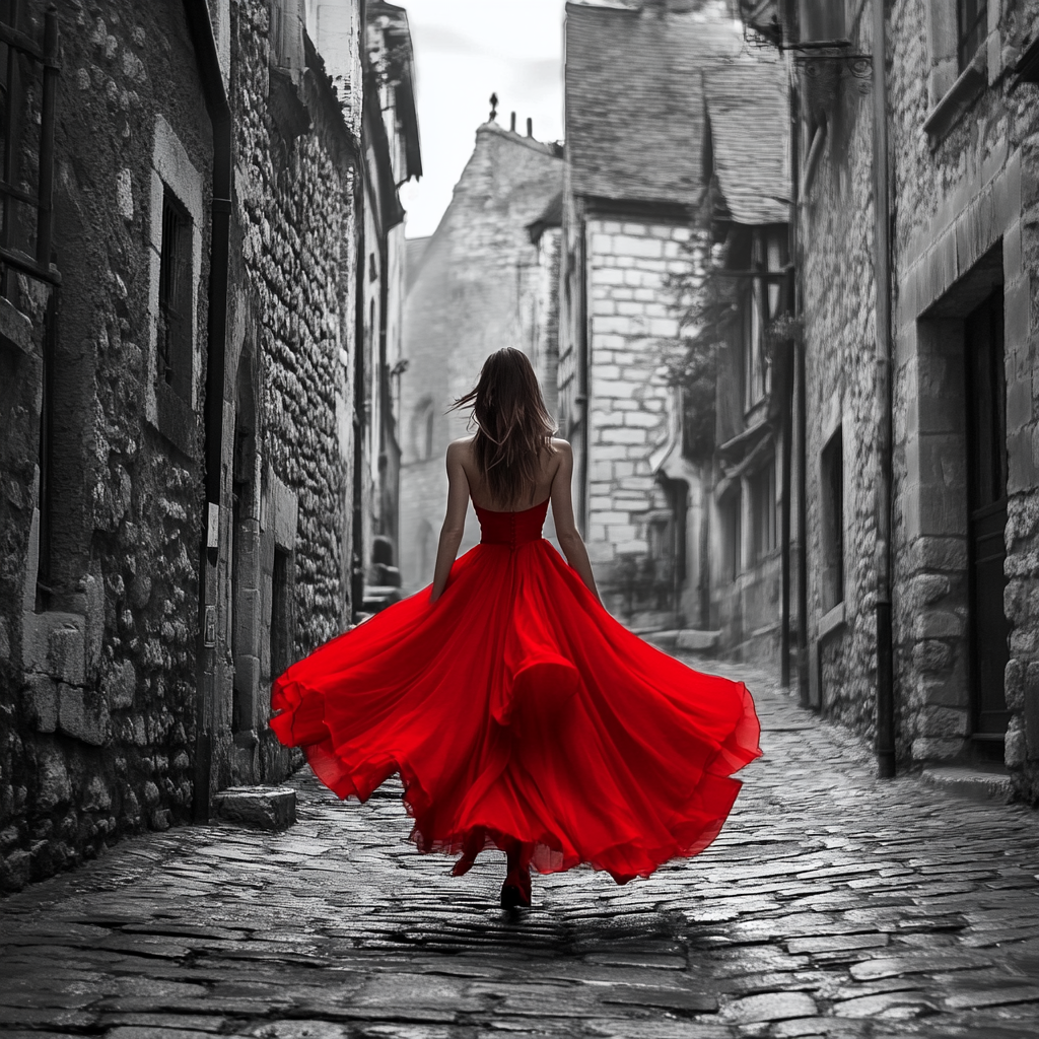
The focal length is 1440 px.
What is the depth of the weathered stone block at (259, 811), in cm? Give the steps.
Opposite edges: (212, 805), (295, 811)
Actual span ≈ 36.5 cm
Span in the image = sqrt((295 - 212)^2 + (811 - 805)^2) = 83 px
Distance from the camera = focal length * actual span / span in the image = 1440 * 36.5 / 83 = 633.3 cm
